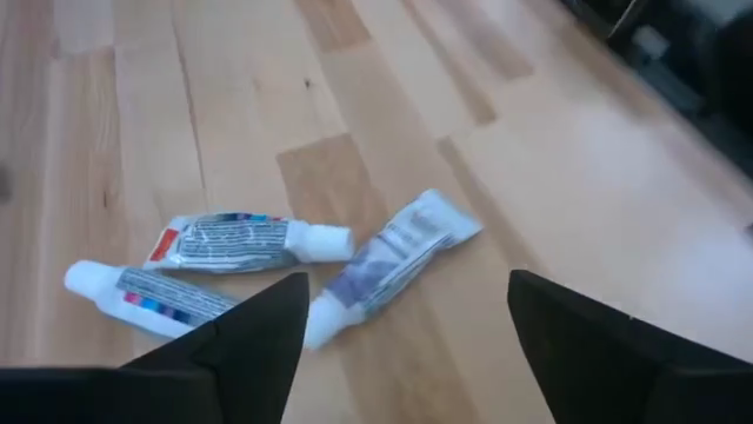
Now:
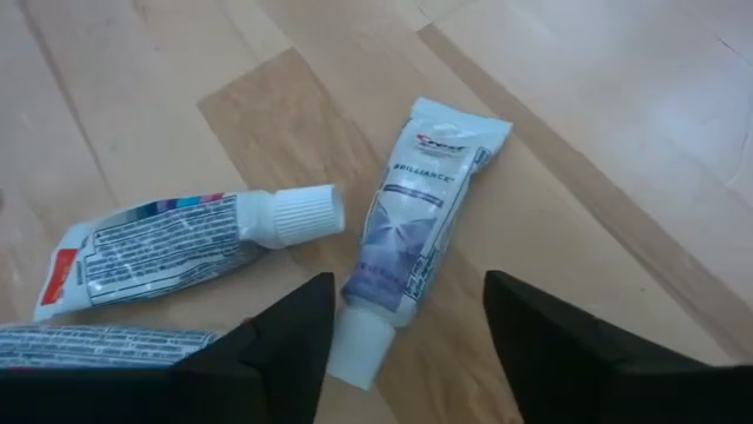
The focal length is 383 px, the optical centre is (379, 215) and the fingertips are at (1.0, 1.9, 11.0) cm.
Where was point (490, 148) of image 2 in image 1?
[457, 237]
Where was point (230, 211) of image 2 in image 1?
[282, 229]
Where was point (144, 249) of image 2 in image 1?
[221, 240]
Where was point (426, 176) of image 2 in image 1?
[405, 237]
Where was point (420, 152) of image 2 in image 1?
[410, 222]
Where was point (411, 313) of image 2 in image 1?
[359, 317]
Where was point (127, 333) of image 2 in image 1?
[198, 289]
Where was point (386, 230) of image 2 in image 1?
[364, 260]
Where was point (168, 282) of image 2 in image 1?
[230, 265]
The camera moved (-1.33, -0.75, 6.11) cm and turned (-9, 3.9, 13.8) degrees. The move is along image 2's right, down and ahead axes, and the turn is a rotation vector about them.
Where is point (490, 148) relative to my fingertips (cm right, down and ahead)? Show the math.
Match in image 1: (457, 237)
Lens distortion: small
Corrected for the turn = (457, 237) rotated by (9, -3.9, -13.8) degrees = (427, 161)
Parallax in x = 427 - 490 = -63 px
Pixels from centre = 427 - 379 = 48 px
Depth = (focal length × move right - pixels from centre × move ahead) / parallax = (383 × (-1.33) - 48 × 6.11) / (-63) = (-509.39 - 293.28) / (-63) = -802.67 / (-63) = 12.7 cm
Right of the camera = (x - centre x) × depth / focal length = (490 - 379) × 12.7 / 383 = 3.7 cm
Down from the camera = (y - centre y) × depth / focal length = (148 - 215) × 12.7 / 383 = -2.2 cm
From the fingertips = (right, down, depth) - fingertips = (3.7, -2.2, 12.7) - (1.0, 1.9, 11.0) = (2.7, -4.1, 1.7) cm
Between the fingers? no
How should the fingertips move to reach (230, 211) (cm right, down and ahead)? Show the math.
Match in image 1: (282, 229)
Lens distortion: small
Corrected for the turn = (282, 229) rotated by (9, -3.9, -13.8) degrees = (253, 195)
Parallax in x = 253 - 230 = 23 px
Pixels from centre = 253 - 379 = -126 px
Depth = (focal length × move right - pixels from centre × move ahead) / parallax = (383 × (-1.33) - (-126) × 6.11) / 23 = (-509.39 - (-769.86)) / 23 = 260.47 / 23 = 11.3 cm
Right of the camera = (x - centre x) × depth / focal length = (230 - 379) × 11.3 / 383 = -4.4 cm
Down from the camera = (y - centre y) × depth / focal length = (211 - 215) × 11.3 / 383 = -0.1 cm
From the fingertips = (right, down, depth) - fingertips = (-4.4, -0.1, 11.3) - (1.0, 1.9, 11.0) = (-5.4, -2.0, 0.3) cm
Between the fingers? no
